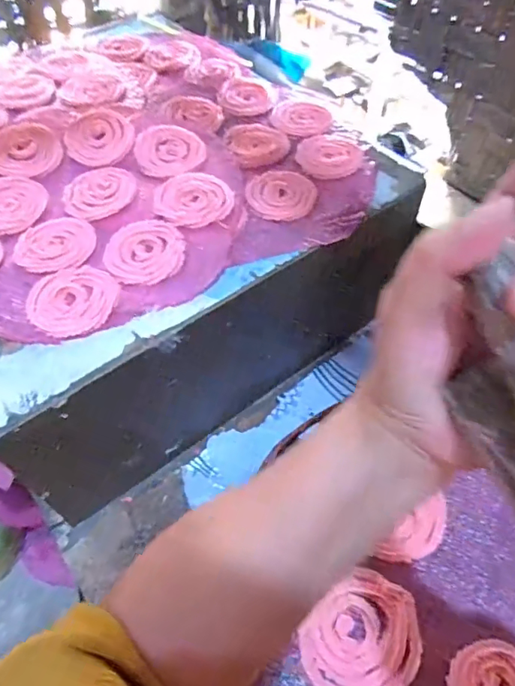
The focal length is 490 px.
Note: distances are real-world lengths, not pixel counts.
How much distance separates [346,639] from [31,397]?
29.3 centimetres

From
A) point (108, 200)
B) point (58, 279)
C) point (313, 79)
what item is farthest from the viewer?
point (313, 79)

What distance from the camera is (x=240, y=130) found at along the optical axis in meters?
0.610

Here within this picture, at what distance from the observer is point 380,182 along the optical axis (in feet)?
1.847

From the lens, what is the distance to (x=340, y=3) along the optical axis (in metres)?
1.050

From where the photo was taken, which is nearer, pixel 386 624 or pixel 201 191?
pixel 386 624

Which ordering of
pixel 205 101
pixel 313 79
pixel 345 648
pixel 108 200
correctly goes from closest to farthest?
pixel 345 648
pixel 108 200
pixel 205 101
pixel 313 79

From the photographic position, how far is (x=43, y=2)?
91.6 centimetres

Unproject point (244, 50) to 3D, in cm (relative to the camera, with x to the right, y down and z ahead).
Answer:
(-2.7, -59.1, 99.2)

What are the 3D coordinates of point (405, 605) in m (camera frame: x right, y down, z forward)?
(0.101, 0.179, 0.334)

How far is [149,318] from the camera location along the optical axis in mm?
447

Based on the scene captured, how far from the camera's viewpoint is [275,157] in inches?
22.87

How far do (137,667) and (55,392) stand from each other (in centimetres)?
23.6

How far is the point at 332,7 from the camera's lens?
3.453 feet

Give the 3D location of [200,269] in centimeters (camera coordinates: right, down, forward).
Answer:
(-5.5, -7.1, 47.2)

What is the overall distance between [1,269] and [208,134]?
0.291 metres

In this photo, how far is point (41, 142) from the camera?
0.567 m

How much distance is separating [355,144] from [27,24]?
73.6 centimetres

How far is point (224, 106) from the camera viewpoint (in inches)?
25.05

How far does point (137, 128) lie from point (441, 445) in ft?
1.729

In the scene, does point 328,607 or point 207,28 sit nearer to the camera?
point 328,607

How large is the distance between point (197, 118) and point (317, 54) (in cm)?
46.5
